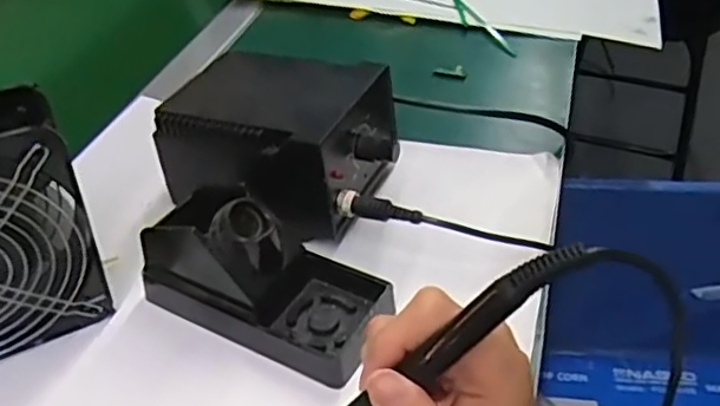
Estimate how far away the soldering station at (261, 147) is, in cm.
53.1
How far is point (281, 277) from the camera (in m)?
0.413
